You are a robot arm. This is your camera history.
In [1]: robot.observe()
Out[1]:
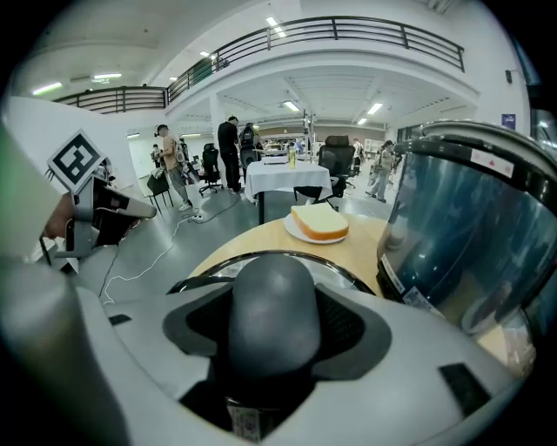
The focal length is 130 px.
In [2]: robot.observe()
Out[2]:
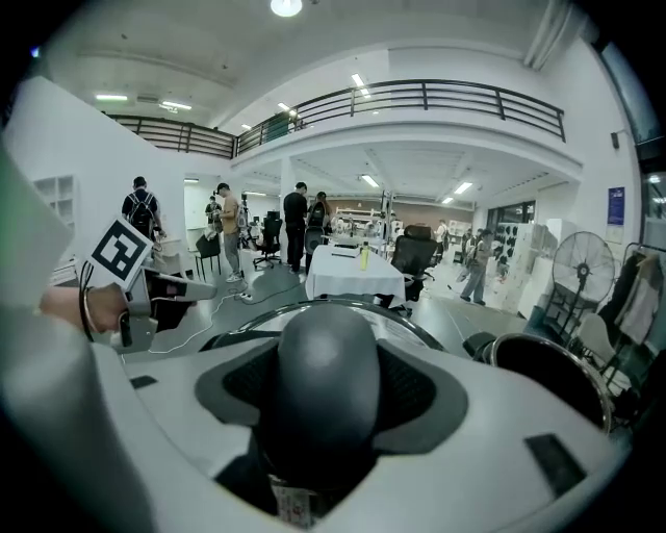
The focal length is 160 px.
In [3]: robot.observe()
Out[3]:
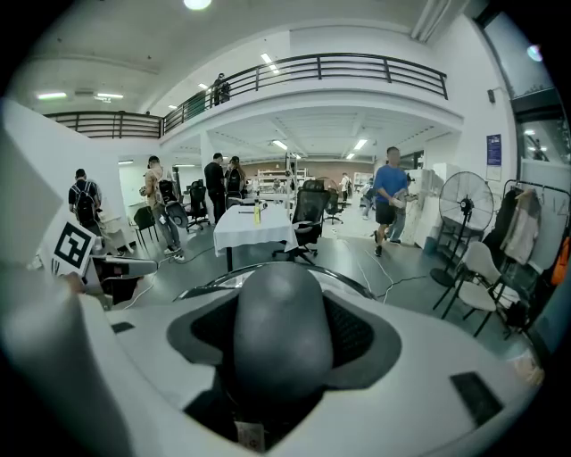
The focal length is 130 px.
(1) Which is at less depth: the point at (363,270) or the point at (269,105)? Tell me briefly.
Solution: Going with the point at (363,270).
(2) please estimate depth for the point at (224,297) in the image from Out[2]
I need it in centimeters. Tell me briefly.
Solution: Roughly 192 centimeters.
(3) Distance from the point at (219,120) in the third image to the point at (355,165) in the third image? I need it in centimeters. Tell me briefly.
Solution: It comes to 483 centimeters.
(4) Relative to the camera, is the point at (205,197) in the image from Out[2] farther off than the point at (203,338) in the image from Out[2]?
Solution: yes
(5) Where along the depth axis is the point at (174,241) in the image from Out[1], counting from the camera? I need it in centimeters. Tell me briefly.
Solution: I'd estimate 143 centimeters.
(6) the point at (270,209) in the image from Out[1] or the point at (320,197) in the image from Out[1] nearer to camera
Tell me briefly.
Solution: The point at (320,197) in the image from Out[1] is nearer the lens.
